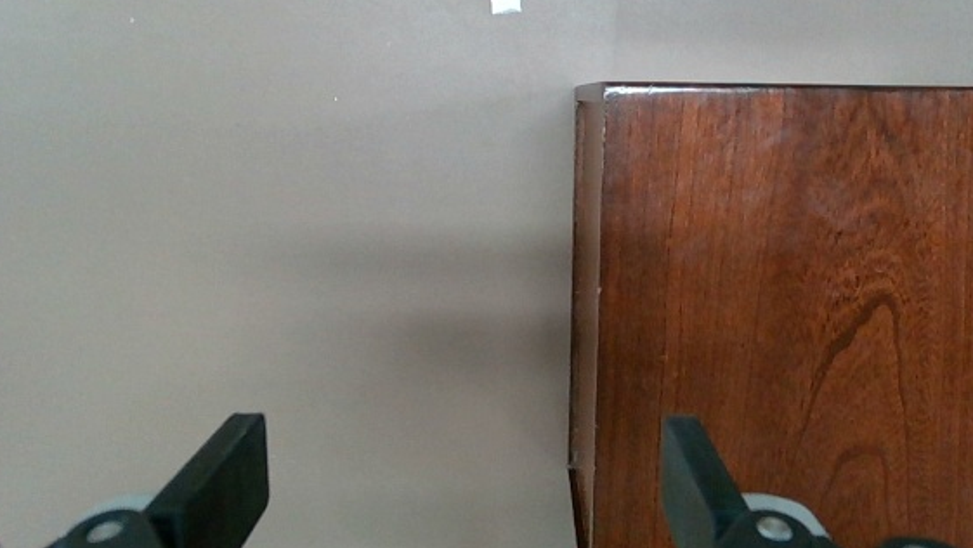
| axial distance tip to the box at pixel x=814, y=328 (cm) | 20 |
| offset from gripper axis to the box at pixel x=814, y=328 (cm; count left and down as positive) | (-18, 4) |
